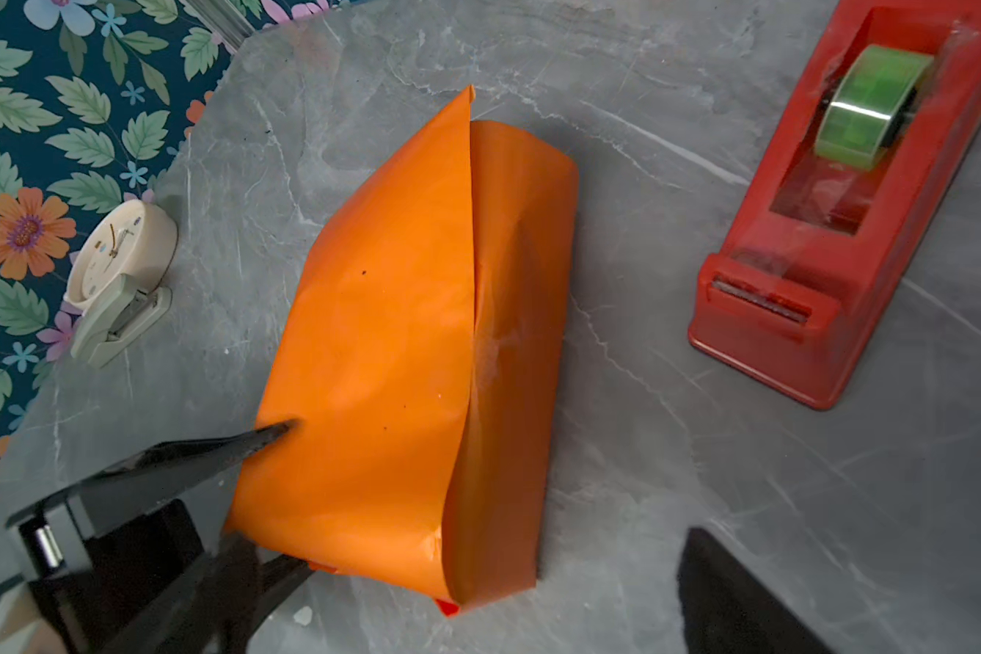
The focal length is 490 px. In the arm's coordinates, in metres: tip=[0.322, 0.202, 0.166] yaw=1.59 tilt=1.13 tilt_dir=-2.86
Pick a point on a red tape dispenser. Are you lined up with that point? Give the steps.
Red tape dispenser: at (881, 117)
Going straight down, the gripper lands at: (631, 600)
Offset right in the picture ≈ 0.126 m
Offset up in the picture ≈ 0.129 m
Picture right, in the arm's axes = (cos(yaw), sin(yaw)) = (cos(1.59), sin(1.59)) = (-0.019, 1.000)
Picture up, in the arm's axes = (-sin(yaw), cos(yaw)) = (-1.000, -0.019)
Move = offset right × picture right + offset up × picture up = 0.126 × (-0.019, 1.000) + 0.129 × (-1.000, -0.019) = (-0.131, 0.124) m
Goal = tip + move = (0.322, 0.202) + (-0.131, 0.124) = (0.191, 0.326) m
Length of the move = √((-0.131)² + 0.124²) = 0.180 m
Lined up (within 0.02 m)? 0.180 ≥ 0.02, so no
